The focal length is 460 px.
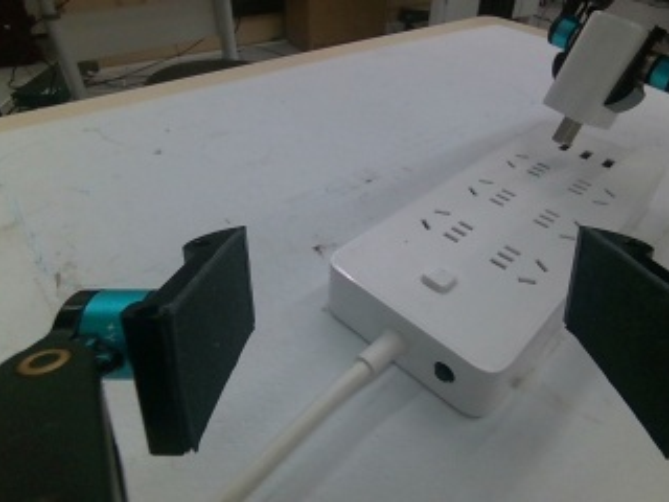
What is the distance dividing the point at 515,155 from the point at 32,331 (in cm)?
26.5

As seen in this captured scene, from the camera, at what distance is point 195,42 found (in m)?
2.220

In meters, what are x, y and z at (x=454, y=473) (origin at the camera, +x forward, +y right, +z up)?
(0.155, 0.042, -0.078)

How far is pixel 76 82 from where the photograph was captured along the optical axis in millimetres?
1536

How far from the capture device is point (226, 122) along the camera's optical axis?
36.5cm

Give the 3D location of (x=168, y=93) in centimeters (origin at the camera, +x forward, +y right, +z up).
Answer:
(40.7, -14.4, 13.8)

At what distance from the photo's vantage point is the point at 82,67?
210.4 cm

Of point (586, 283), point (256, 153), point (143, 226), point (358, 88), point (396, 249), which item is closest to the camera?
point (586, 283)

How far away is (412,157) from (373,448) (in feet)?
0.710

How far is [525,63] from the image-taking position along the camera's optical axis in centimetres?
49.2

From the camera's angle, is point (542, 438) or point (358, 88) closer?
point (542, 438)

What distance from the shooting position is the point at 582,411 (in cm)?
17.2

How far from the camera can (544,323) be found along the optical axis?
17.0 cm

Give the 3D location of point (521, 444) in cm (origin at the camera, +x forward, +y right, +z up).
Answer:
(16.2, 6.9, -7.2)

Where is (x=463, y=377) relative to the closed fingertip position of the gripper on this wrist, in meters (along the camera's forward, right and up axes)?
(0.049, 0.028, -0.038)

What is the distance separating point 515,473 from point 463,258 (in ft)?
0.284

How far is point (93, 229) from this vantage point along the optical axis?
0.855ft

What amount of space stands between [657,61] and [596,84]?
0.028 meters

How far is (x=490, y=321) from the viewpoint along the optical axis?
170 mm

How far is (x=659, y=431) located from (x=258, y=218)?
224 mm

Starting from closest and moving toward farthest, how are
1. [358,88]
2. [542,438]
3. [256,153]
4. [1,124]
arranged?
[542,438]
[256,153]
[1,124]
[358,88]

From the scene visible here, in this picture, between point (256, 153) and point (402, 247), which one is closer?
point (402, 247)

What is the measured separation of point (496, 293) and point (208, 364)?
0.433ft

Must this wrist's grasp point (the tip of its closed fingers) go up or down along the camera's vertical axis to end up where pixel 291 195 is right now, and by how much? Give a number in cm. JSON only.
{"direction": "up", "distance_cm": 4.2}

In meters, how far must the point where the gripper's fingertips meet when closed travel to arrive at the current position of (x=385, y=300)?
0.066

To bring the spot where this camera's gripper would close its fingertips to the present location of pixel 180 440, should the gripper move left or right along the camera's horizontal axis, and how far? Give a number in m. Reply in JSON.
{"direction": "left", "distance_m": 0.043}
